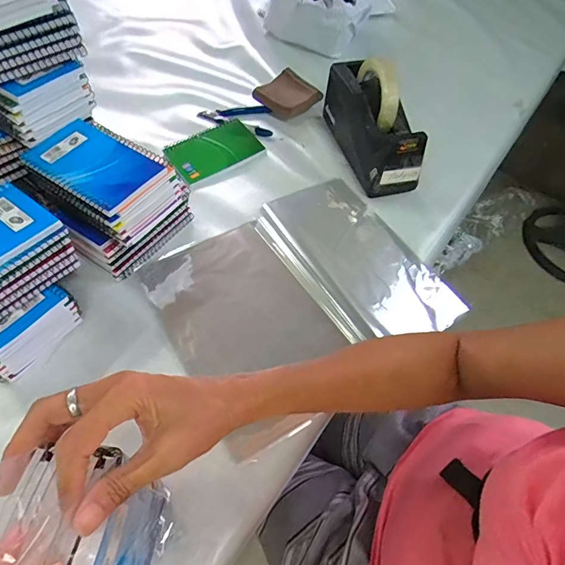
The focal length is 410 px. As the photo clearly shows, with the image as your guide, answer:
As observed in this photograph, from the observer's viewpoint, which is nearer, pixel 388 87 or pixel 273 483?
pixel 273 483

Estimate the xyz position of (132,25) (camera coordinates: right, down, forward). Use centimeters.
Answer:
(-31.1, -53.3, 85.3)

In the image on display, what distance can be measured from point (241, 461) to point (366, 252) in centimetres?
28.4

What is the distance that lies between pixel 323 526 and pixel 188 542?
202mm

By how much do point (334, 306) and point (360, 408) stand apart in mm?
150

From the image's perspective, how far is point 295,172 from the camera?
0.61 metres

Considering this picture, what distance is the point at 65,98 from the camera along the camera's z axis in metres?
0.44

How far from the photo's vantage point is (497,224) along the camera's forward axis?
1.50 meters

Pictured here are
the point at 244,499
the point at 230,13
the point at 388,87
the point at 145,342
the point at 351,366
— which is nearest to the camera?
the point at 351,366

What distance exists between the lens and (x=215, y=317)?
0.47 metres

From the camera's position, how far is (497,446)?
16.97 inches

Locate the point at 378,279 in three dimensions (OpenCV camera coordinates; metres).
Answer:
(0.116, -0.003, 0.497)

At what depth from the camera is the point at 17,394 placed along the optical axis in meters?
0.40

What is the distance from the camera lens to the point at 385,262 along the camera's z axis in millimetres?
515

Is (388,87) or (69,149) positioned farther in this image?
(388,87)

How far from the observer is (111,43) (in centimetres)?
81.4

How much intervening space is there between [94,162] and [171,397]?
0.30m

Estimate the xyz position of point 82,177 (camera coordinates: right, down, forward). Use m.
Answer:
(-0.204, -0.107, 0.418)

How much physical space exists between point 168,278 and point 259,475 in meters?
0.24

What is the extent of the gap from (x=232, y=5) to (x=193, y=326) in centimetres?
79.5

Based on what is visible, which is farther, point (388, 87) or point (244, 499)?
point (388, 87)

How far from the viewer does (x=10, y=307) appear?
384 mm

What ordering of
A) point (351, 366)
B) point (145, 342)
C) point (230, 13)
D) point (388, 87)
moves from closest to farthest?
point (351, 366) → point (145, 342) → point (388, 87) → point (230, 13)
